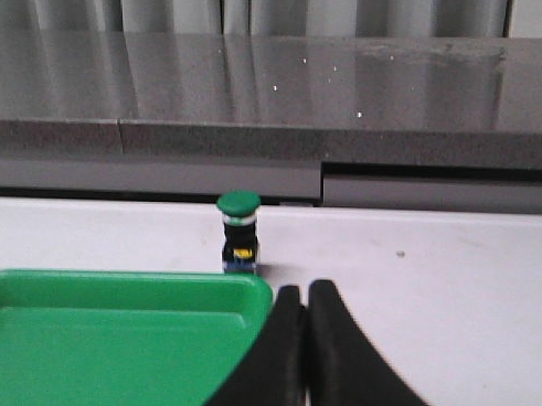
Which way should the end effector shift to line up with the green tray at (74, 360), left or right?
left

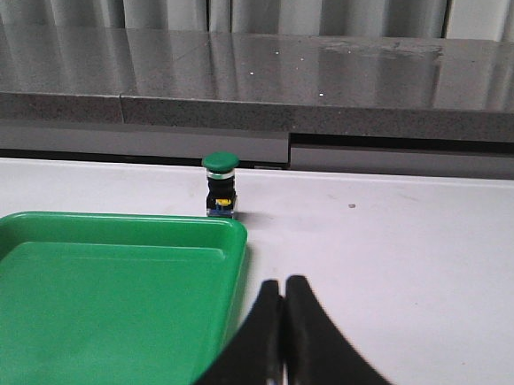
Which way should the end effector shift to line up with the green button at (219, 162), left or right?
left

